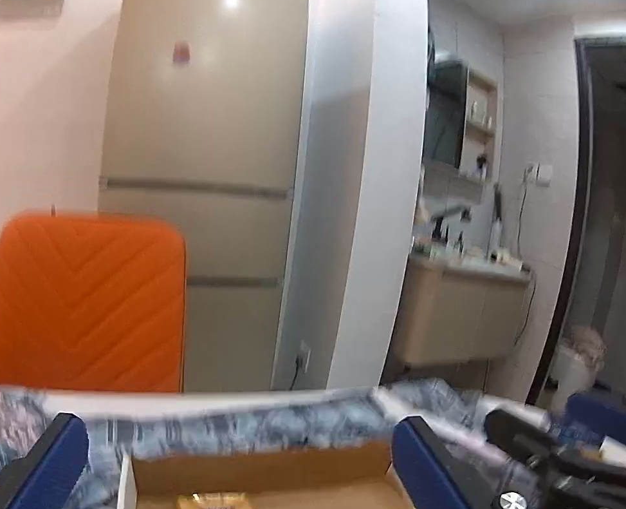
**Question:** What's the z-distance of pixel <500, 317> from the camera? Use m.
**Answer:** 1.68

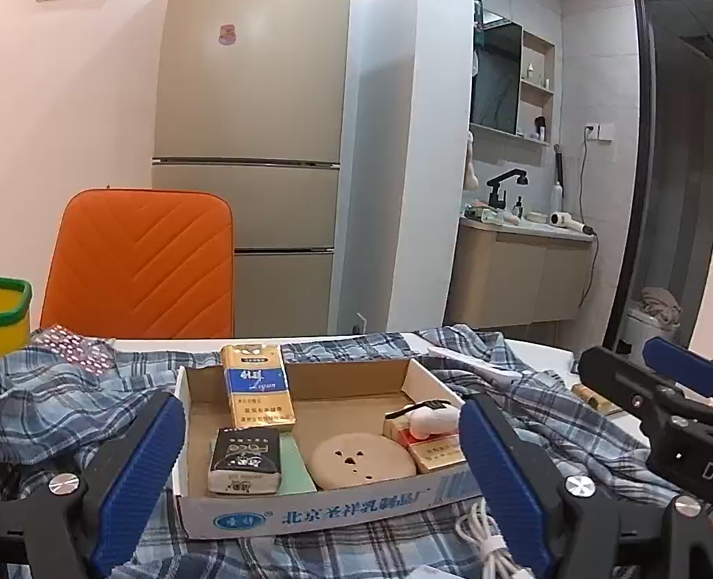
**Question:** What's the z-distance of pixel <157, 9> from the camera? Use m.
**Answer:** 1.21

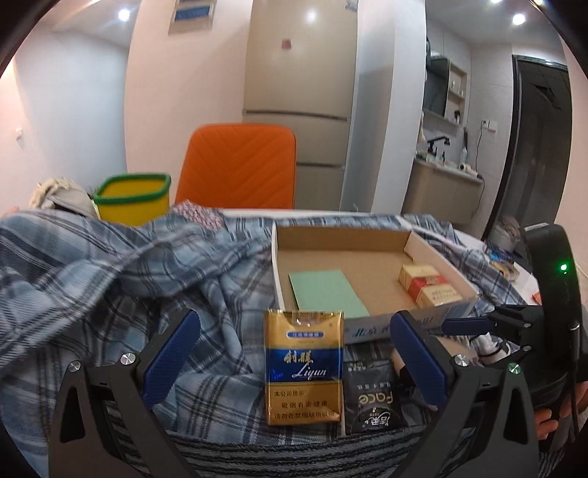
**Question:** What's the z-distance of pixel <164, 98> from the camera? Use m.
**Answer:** 1.10

